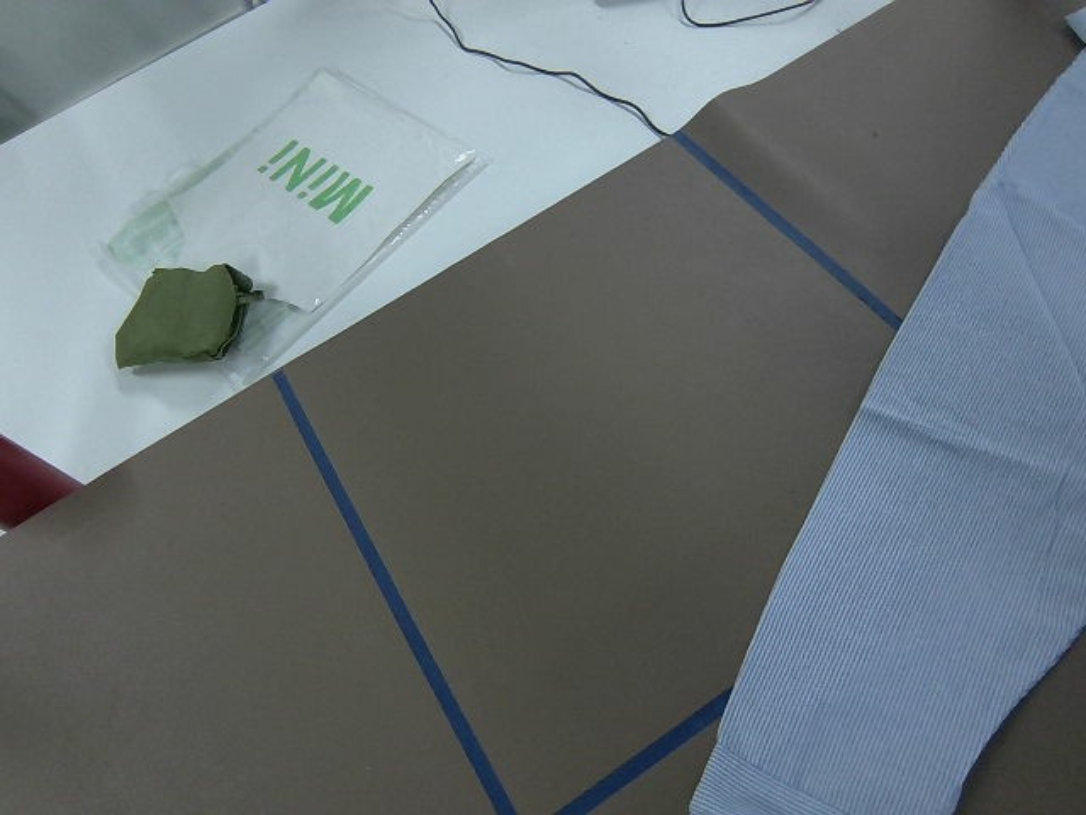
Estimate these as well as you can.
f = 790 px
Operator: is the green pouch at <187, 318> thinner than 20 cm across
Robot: yes
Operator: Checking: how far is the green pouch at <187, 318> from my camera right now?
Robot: 0.796 m
